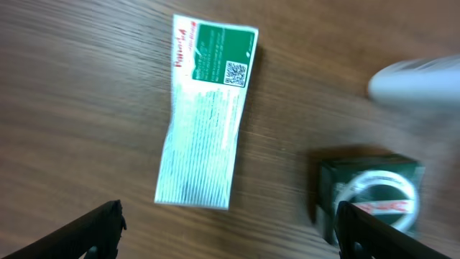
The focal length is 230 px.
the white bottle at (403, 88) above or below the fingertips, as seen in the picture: Above.
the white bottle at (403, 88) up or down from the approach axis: Up.
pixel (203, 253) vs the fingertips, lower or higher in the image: Lower.
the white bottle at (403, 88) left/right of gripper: Right.
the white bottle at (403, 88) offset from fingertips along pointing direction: 3.3 inches.
